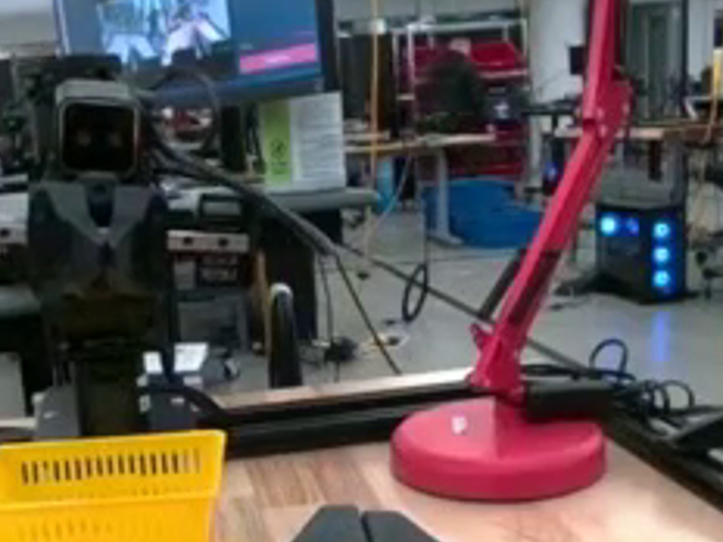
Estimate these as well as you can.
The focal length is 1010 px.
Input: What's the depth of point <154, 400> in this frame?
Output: 0.78 m
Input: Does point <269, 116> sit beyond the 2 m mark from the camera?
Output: No
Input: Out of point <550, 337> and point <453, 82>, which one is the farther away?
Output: Point <453, 82>
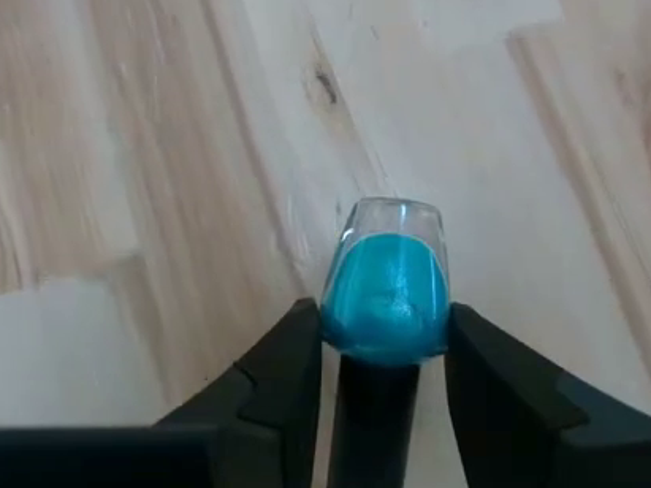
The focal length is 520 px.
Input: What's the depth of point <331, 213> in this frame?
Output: 0.14 m
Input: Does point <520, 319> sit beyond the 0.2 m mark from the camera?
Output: No
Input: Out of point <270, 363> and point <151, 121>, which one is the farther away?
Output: Point <151, 121>
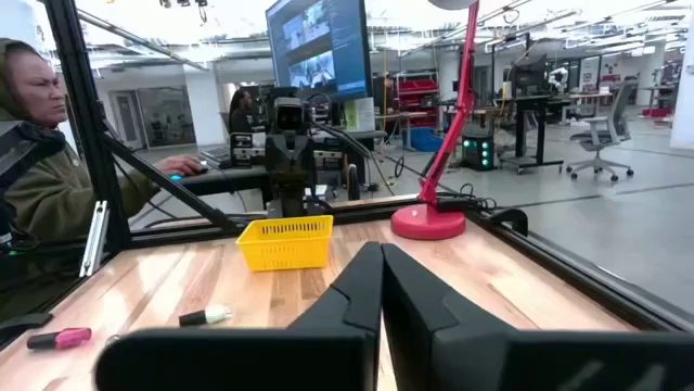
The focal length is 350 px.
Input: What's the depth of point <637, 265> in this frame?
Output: 2.13 m
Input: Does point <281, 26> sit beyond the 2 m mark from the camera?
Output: No
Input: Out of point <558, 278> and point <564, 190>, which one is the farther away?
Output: Point <564, 190>
